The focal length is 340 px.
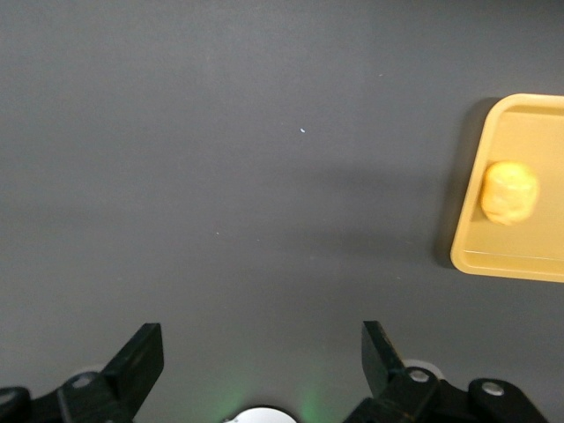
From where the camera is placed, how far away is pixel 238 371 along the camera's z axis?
0.666m

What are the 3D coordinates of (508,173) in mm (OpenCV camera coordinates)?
(305, -57, 462)

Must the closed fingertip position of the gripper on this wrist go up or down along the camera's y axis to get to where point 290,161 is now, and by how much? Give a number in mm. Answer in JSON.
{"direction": "up", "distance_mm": 143}

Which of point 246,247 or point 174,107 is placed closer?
point 174,107

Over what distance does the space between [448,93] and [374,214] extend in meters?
0.199

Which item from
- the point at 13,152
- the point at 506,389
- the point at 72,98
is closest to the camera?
the point at 506,389

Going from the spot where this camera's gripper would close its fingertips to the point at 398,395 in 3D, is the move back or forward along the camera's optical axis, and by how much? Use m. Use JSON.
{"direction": "back", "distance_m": 0.068}

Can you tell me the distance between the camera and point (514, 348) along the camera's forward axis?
0.602 metres

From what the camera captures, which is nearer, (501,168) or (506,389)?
(506,389)

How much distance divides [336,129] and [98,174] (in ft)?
1.253

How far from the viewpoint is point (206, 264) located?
0.589m

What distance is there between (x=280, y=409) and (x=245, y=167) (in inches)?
19.68

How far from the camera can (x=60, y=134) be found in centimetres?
52.7

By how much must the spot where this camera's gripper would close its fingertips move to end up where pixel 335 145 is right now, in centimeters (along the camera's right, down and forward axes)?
(8.5, -16.5, 33.9)

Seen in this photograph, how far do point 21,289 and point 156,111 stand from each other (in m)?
0.443

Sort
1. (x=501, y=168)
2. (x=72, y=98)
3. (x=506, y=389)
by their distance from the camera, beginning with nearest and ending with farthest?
(x=506, y=389), (x=501, y=168), (x=72, y=98)

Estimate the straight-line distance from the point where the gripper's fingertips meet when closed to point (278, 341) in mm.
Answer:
500

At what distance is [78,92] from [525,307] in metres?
0.794

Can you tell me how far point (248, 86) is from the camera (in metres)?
0.483

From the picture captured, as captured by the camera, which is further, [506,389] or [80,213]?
[80,213]

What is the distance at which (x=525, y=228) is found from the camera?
1.713 feet

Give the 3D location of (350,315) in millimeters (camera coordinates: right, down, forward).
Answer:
(116, 176, 602)

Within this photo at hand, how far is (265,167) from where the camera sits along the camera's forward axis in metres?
0.522

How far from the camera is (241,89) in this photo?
19.10 inches

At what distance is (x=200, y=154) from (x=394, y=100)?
0.294m

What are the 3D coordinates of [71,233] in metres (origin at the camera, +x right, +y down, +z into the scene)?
(-0.368, 0.031, 0.586)

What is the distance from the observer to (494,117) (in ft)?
1.465
